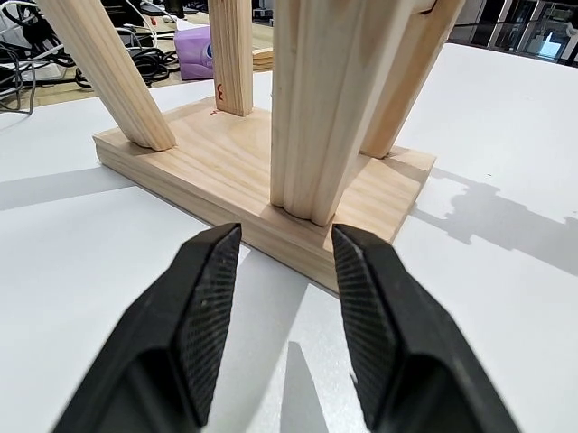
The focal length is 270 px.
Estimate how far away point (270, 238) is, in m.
0.16
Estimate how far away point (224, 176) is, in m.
0.19
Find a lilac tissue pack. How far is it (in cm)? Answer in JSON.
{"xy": [191, 41], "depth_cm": 43.8}
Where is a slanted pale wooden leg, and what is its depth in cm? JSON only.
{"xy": [81, 23], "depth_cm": 15.2}
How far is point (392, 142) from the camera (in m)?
0.21
